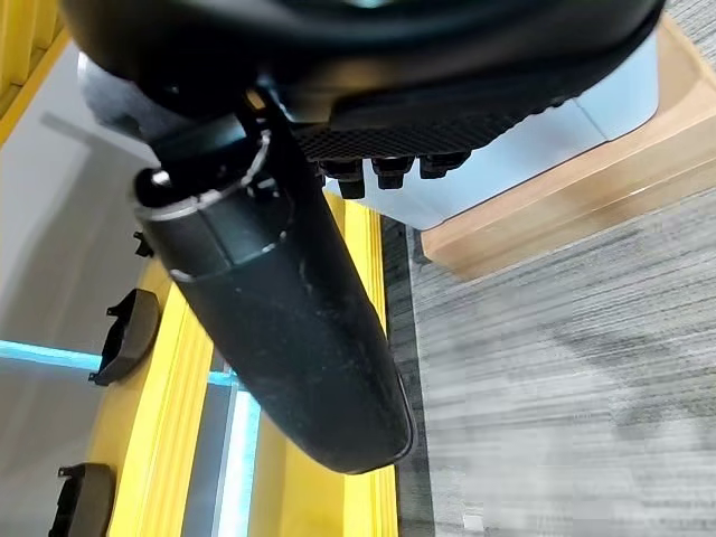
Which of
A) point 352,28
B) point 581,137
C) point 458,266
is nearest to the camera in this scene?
point 352,28

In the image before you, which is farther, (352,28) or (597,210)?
(597,210)

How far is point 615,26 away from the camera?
42 mm

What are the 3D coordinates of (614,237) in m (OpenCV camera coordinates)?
(0.497, -0.076, 0.652)

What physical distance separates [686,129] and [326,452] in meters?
0.673

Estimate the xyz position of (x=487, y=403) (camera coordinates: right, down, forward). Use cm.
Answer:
(28.4, 27.4, 73.3)

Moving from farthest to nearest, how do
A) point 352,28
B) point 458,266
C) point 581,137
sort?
point 458,266
point 581,137
point 352,28

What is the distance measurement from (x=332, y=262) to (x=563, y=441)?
2.396 feet

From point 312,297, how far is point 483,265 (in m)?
0.792

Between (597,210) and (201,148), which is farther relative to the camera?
(597,210)

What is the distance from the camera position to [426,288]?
96.3cm

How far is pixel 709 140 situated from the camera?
1.601 ft

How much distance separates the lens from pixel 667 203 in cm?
60.0

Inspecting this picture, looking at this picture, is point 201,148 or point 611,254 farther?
point 611,254

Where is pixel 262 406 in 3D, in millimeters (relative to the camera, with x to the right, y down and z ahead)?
(-20, 28, 73)

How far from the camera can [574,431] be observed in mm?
603

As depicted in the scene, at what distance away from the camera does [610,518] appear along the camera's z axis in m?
0.530

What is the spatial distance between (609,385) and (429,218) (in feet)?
1.452

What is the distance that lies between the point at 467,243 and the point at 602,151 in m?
0.269

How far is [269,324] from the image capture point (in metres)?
0.061

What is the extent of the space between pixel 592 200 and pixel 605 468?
1.490ft

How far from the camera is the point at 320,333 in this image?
0.065m

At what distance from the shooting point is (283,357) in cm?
6.5
